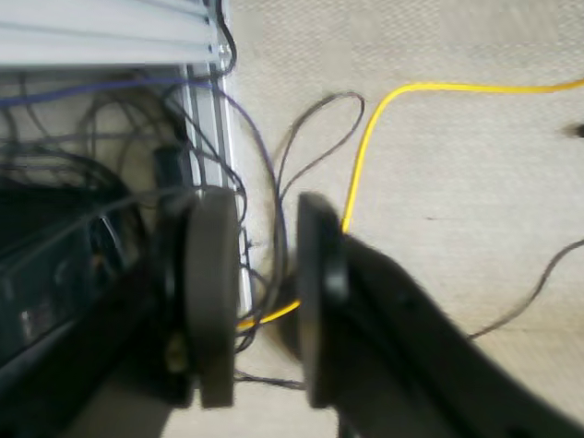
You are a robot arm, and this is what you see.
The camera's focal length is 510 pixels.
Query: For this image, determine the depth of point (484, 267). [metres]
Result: Roughly 0.710 m
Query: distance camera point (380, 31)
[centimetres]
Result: Roughly 64.3 cm
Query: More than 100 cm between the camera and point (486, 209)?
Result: Nope
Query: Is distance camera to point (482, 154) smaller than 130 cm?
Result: Yep
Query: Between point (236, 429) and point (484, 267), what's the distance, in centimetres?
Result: Roughly 48.3 cm
